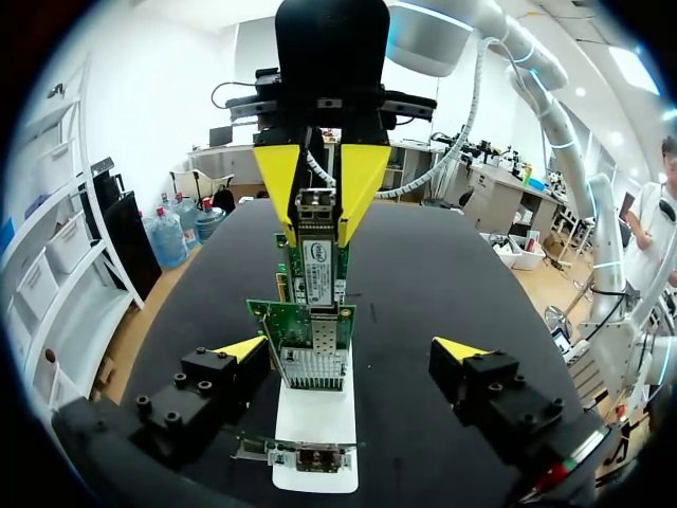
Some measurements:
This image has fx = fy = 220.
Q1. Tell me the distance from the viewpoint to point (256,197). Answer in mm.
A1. ~2581 millimetres

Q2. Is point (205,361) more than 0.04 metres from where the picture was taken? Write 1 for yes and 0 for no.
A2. 1

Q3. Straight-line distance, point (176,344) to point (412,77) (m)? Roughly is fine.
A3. ~3.20 metres

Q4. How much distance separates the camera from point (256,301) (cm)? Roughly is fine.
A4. ~12 centimetres

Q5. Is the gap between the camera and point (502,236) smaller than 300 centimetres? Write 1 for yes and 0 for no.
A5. 1

